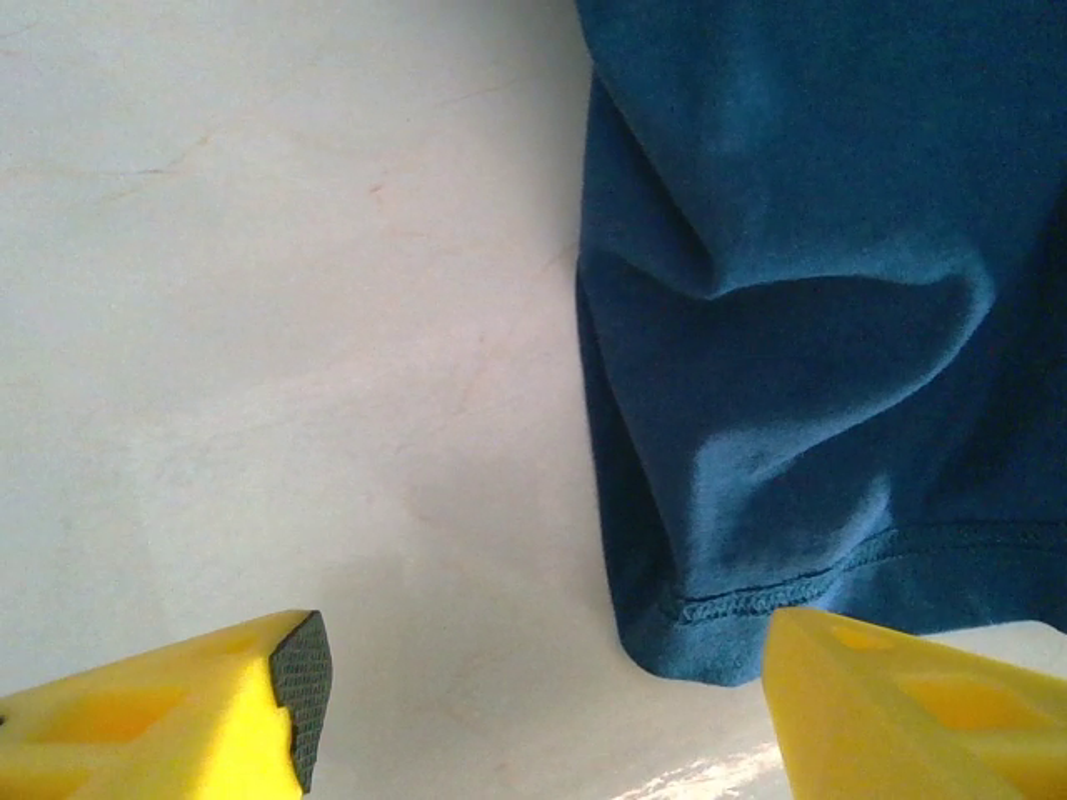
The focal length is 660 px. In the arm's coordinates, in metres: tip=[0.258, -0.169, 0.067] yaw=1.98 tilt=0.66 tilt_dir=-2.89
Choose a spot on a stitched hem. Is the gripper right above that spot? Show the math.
Stitched hem: at (752, 607)
Where the gripper would land: (518, 606)
Error right in the picture ≈ 0.048 m
Error up in the picture ≈ 0.000 m
Picture right, in the arm's axes = (cos(yaw), sin(yaw)) = (cos(1.98), sin(1.98)) = (-0.398, 0.917)
Picture up, in the arm's axes = (-sin(yaw), cos(yaw)) = (-0.917, -0.398)
Move = error right × picture right + error up × picture up = 0.048 × (-0.398, 0.917) + 0.000 × (-0.917, -0.398) = (-0.019, 0.044) m
Target = tip + move = (0.258, -0.169) + (-0.019, 0.044) = (0.239, -0.125) m
Distance to move = √((-0.019)² + 0.044²) = 0.048 m
Lined up (within 0.02 m)? 0.048 ≥ 0.02, so no
